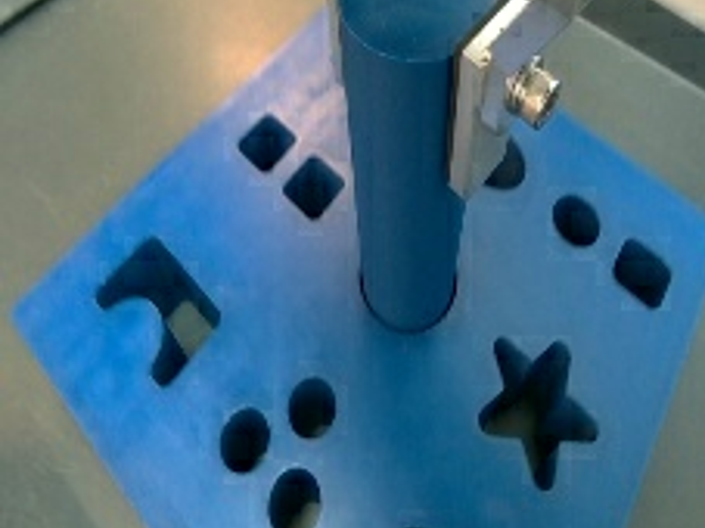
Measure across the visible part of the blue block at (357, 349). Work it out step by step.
Real span ≈ 24.1 cm
Opposite edges: (85, 239), (643, 465)
Apparent span = √((643 - 85)² + (465 - 239)²) = 602 px
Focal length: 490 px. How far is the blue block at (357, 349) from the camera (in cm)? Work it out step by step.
Depth = focal length · real span / apparent span = 490 · 24.1 / 602 = 19.6 cm
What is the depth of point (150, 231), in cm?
21.8
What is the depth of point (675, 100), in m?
0.332
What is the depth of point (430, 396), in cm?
18.9
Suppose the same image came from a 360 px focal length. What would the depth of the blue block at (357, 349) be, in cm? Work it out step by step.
Depth = focal length · real span / apparent span = 360 · 24.1 / 602 = 14.4 cm
